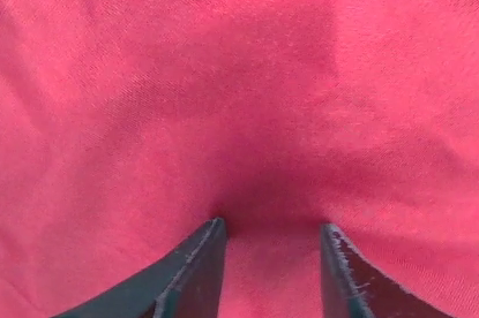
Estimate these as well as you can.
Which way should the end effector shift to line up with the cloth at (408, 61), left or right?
Right
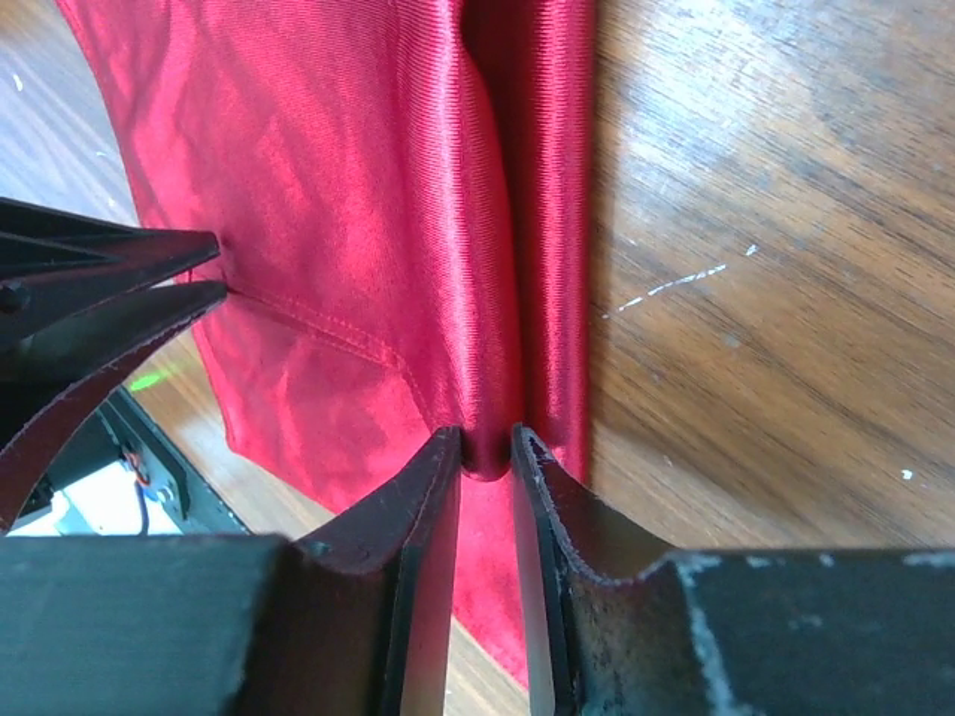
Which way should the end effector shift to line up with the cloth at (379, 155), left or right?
Left
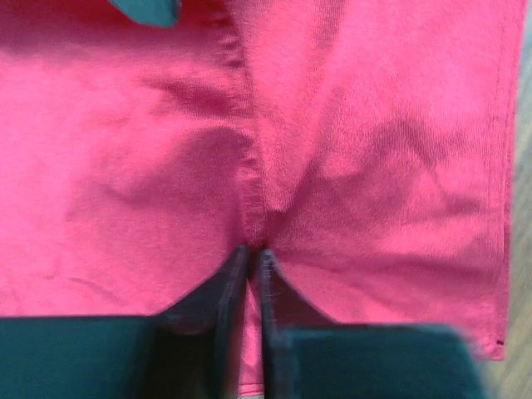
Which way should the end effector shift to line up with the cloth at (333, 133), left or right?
Right
